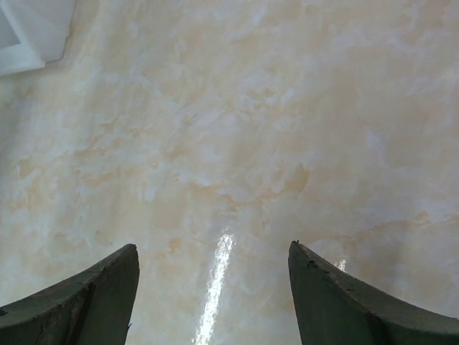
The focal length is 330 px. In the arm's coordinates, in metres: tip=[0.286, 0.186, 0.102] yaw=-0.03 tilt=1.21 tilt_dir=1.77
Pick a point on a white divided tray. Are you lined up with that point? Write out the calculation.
White divided tray: pixel (3, 37)
Where the gripper would land, going straight down: (283, 267)
Error right in the picture ≈ -0.328 m
Error up in the picture ≈ 0.289 m
Picture right, in the arm's axes = (cos(yaw), sin(yaw)) = (cos(-0.03), sin(-0.03)) = (1.000, -0.030)
Picture up, in the arm's axes = (-sin(yaw), cos(yaw)) = (0.030, 1.000)
Move = error right × picture right + error up × picture up = -0.328 × (1.000, -0.030) + 0.289 × (0.030, 1.000) = (-0.319, 0.299) m
Goal = tip + move = (0.286, 0.186) + (-0.319, 0.299) = (-0.033, 0.485) m
Length of the move = √((-0.319)² + 0.299²) = 0.437 m
Lined up (within 0.02 m)? 0.437 ≥ 0.02, so no
